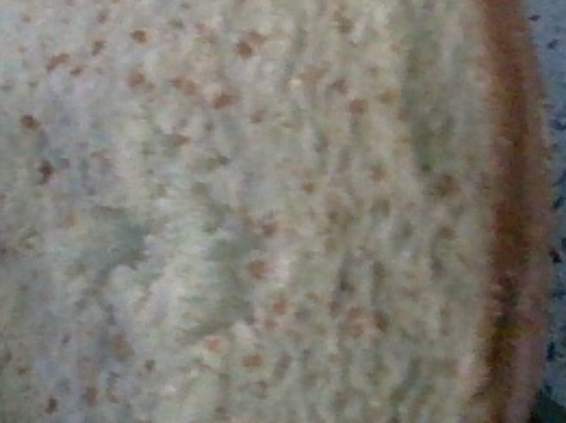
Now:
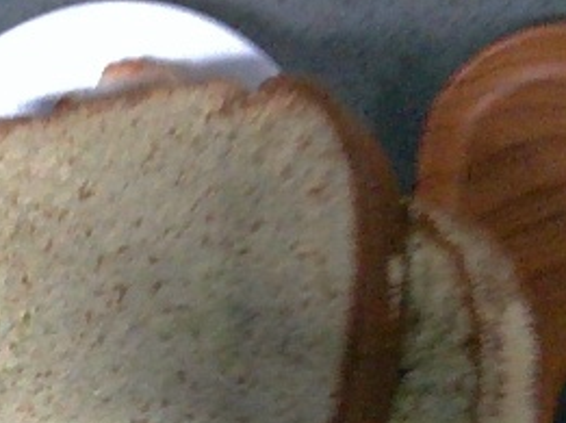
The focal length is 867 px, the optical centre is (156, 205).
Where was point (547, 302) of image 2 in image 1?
out of view
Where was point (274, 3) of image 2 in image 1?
out of view
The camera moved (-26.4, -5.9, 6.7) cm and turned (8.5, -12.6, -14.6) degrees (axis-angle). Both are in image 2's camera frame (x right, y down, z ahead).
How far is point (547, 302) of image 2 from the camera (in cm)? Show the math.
Same point in image 1: out of view, so can't triangulate
Estimated depth ≈ 21.1 cm
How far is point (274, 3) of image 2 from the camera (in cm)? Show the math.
Same point in image 1: out of view, so can't triangulate
Estimated depth ≈ 28.9 cm
